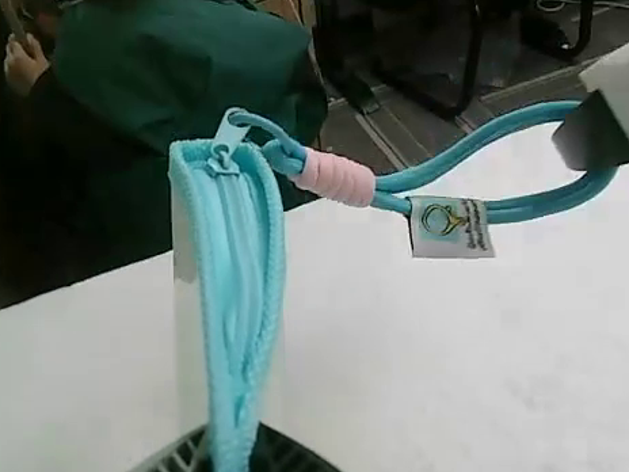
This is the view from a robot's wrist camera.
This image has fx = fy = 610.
Under the convention that brightness falls off with distance from the lens in a depth image, which object shows up more brightly, the blue pouch or the small tag at (450, 227)?

the blue pouch

Hit the small tag at (450, 227) from its right side, as seen in the image: would it move toward the picture's middle?

yes

Which direction, left or right, is a sideways-moving arm going if it passes over the blue pouch before the small tag at (450, 227)?

right

Suppose a cable pulls the small tag at (450, 227) and the blue pouch toward the lens at the same speed. Does the blue pouch arrive first?

yes

